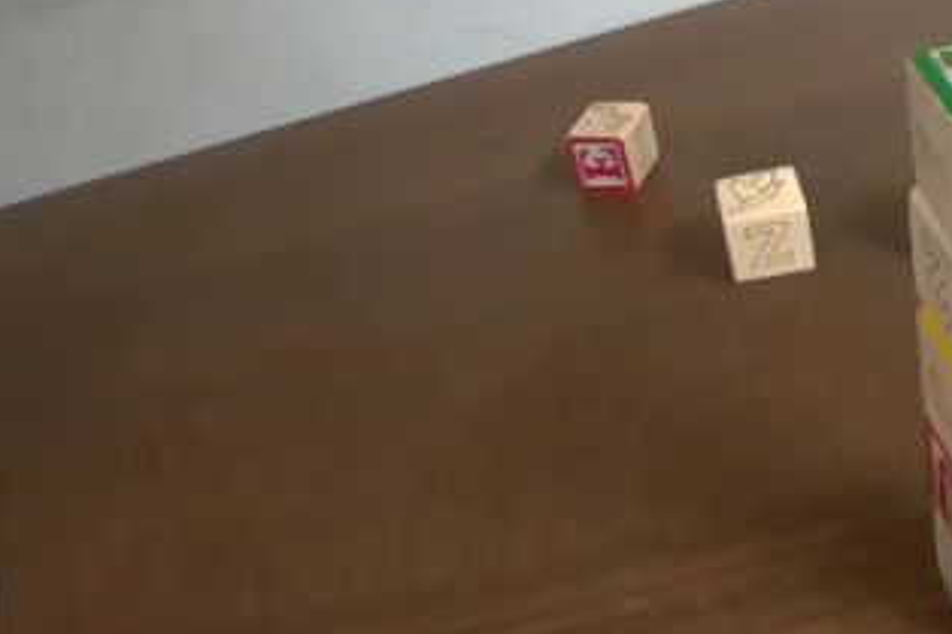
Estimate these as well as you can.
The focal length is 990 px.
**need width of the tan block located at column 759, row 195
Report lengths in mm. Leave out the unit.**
29

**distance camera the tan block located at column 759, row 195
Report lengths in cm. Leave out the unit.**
37.1

